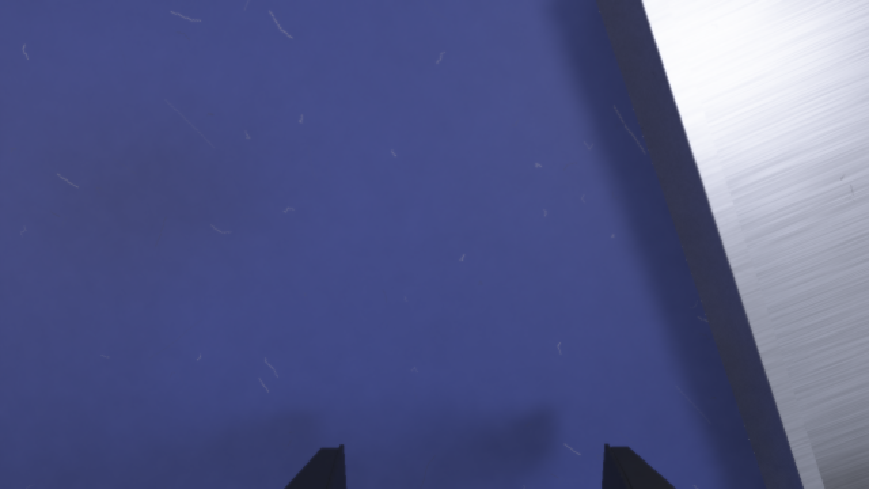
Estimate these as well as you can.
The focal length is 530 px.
How far is the spot at pixel column 304, row 158 from the end of the gripper fingers, in centimeters? Answer in JSON.
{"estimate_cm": 9}
Checking alignment with the spot at pixel column 679, row 188: does the arm go left or right? Answer in JSON.
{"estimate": "right"}
Determine whether the spot at pixel column 498, row 137 is within 20 centimeters of the end-effector fingertips. Answer in JSON.
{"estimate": true}
Is the gripper going to be short of the spot at pixel column 679, row 188 even after moving 3 centimeters in the direction it points? Answer in JSON.
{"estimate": false}
